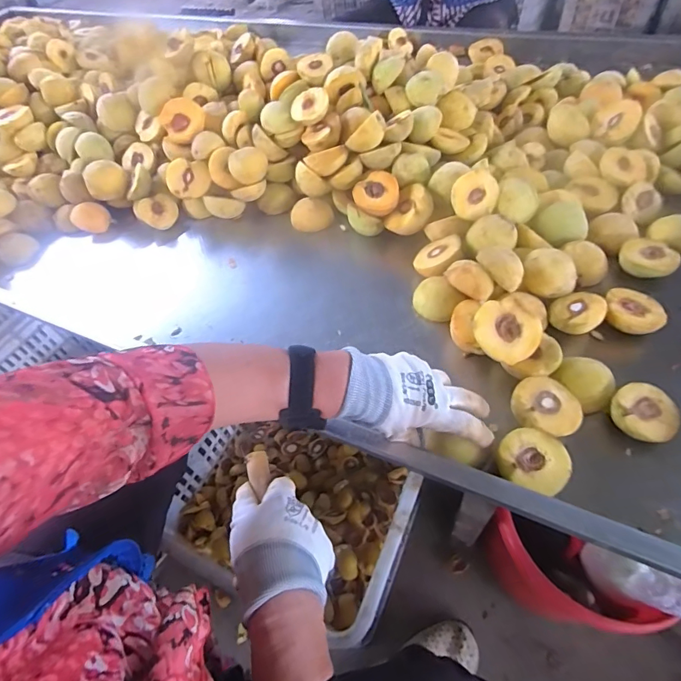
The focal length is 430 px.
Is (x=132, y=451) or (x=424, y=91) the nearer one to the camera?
(x=132, y=451)

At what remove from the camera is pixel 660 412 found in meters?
0.461

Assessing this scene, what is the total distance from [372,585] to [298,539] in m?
0.207

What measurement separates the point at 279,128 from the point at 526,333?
0.526m

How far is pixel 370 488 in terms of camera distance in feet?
2.286

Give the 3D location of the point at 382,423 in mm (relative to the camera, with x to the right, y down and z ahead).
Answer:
(39, 77, 406)

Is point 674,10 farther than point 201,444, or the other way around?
point 674,10

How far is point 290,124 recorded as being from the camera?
715 millimetres

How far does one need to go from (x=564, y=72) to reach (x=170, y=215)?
78.6 centimetres

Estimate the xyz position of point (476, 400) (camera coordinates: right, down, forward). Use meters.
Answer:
(0.141, 0.062, 0.451)

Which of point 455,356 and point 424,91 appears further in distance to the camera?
point 424,91

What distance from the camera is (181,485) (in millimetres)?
674

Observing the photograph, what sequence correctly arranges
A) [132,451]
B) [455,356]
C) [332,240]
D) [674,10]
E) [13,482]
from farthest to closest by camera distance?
[674,10]
[332,240]
[455,356]
[132,451]
[13,482]

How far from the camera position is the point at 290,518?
0.383 meters

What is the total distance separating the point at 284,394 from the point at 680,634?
2.448 feet

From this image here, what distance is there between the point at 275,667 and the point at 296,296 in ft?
1.465

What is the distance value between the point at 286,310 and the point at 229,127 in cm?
36.8

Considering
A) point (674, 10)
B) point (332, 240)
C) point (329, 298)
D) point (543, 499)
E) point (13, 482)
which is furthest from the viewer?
point (674, 10)

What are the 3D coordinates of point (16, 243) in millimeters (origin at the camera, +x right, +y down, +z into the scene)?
(-572, -171, 737)

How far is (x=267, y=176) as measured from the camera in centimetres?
74.7

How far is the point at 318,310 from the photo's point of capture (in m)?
0.615

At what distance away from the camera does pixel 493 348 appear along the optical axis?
48.1 centimetres

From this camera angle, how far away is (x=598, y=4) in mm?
1635
